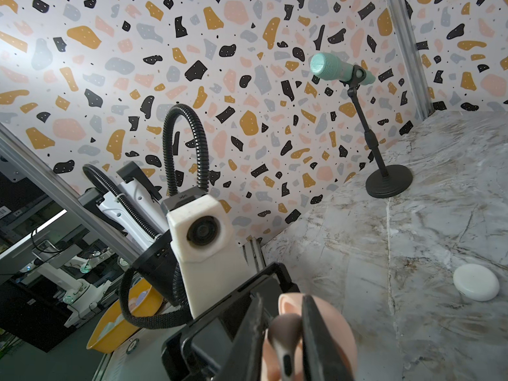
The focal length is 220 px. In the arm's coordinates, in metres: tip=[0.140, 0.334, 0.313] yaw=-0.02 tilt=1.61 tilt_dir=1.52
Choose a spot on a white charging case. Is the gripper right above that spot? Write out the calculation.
White charging case: at (476, 282)
Spot straight below the gripper: below the picture
Offset right in the picture ≈ 0.157 m
Offset up in the picture ≈ 0.157 m
Picture right, in the arm's axes = (cos(yaw), sin(yaw)) = (cos(-0.02), sin(-0.02)) = (1.000, -0.020)
Picture up, in the arm's axes = (-sin(yaw), cos(yaw)) = (0.020, 1.000)
Move = offset right × picture right + offset up × picture up = 0.157 × (1.000, -0.020) + 0.157 × (0.020, 1.000) = (0.160, 0.154) m
Target = tip + move = (0.140, 0.334) + (0.160, 0.154) = (0.300, 0.488) m
Distance to move = √(0.160² + 0.154²) = 0.222 m
Lined up (within 0.02 m)? 0.222 ≥ 0.02, so no
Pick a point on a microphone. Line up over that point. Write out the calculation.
Microphone: at (334, 69)
Spot straight below the gripper: below the picture
Offset right in the picture ≈ 0.139 m
Offset up in the picture ≈ 0.401 m
Picture right, in the arm's axes = (cos(yaw), sin(yaw)) = (cos(-0.02), sin(-0.02)) = (1.000, -0.020)
Picture up, in the arm's axes = (-sin(yaw), cos(yaw)) = (0.020, 1.000)
Move = offset right × picture right + offset up × picture up = 0.139 × (1.000, -0.020) + 0.401 × (0.020, 1.000) = (0.147, 0.398) m
Target = tip + move = (0.140, 0.334) + (0.147, 0.398) = (0.287, 0.732) m
Distance to move = √(0.147² + 0.398²) = 0.424 m
Lined up before moving (within 0.02 m)? 0.424 ≥ 0.02, so no
